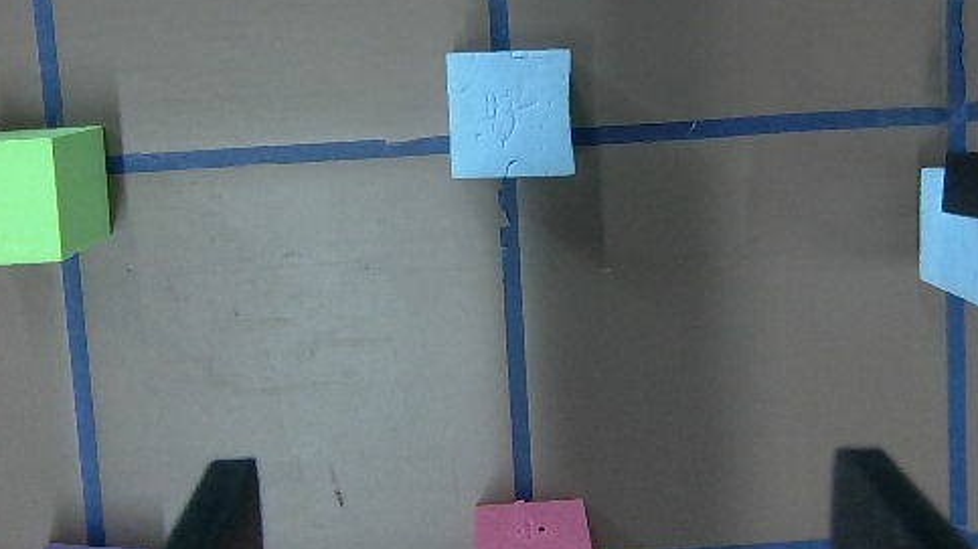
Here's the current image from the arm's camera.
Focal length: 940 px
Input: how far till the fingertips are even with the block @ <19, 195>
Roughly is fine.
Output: 29 centimeters
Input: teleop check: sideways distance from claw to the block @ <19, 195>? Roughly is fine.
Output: left 23 centimeters
